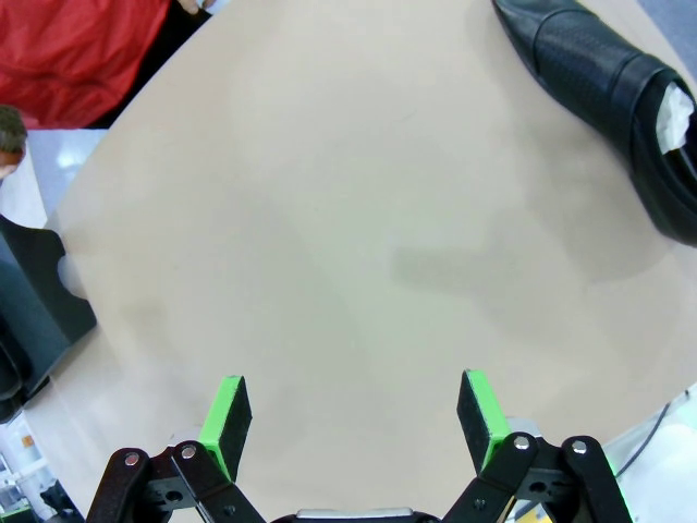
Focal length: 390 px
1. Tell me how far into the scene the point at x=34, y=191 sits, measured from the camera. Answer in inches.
about 73.6 inches
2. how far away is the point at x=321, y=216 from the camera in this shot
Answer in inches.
about 13.9 inches
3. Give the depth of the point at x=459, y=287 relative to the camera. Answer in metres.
about 0.325 metres
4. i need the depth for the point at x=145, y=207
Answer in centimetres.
about 41.7 centimetres
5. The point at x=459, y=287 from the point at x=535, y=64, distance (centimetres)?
about 19.8 centimetres
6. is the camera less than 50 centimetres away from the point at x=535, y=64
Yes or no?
yes
